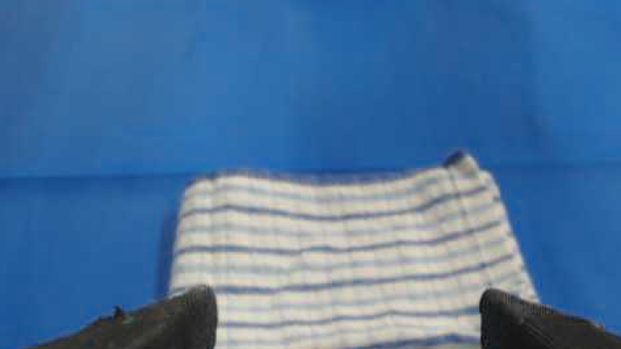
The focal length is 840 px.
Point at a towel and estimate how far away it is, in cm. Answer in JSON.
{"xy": [347, 274], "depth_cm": 44.1}
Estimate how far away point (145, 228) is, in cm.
48.1
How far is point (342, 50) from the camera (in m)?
0.616
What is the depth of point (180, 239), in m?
0.450
